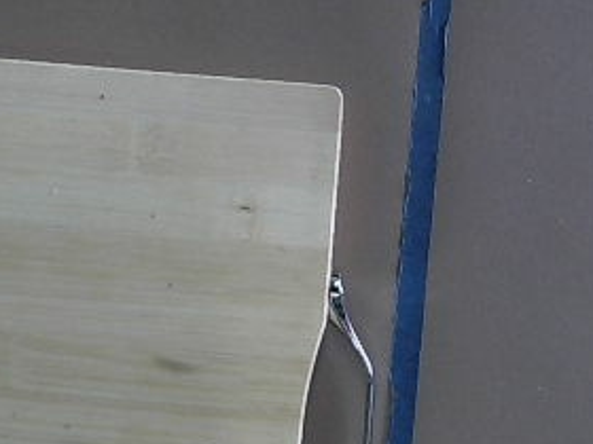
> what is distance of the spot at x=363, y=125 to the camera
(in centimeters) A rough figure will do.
About 34 centimeters.
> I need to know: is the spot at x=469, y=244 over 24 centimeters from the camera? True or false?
True.
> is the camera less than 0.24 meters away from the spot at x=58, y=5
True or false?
False.
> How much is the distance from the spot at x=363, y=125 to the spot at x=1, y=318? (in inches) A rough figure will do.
About 6 inches.
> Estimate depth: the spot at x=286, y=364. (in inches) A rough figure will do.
About 13 inches.
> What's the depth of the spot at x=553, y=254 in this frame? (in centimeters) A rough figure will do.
About 34 centimeters.
